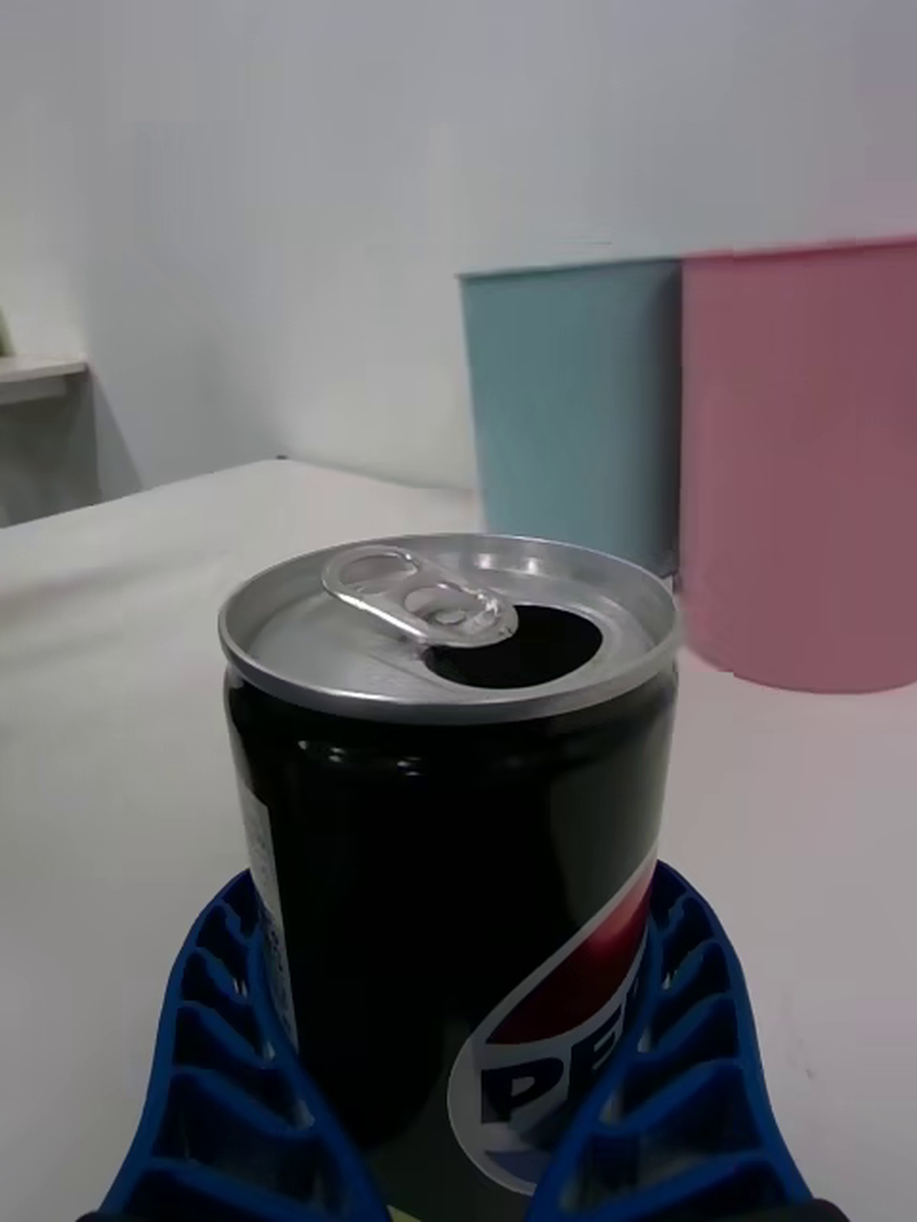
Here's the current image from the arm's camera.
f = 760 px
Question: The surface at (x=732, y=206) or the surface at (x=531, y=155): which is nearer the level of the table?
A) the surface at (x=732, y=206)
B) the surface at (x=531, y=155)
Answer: A

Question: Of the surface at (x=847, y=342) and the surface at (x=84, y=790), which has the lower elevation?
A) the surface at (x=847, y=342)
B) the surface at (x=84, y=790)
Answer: B

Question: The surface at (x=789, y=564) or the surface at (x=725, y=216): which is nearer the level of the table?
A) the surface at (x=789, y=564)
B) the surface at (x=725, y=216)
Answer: A

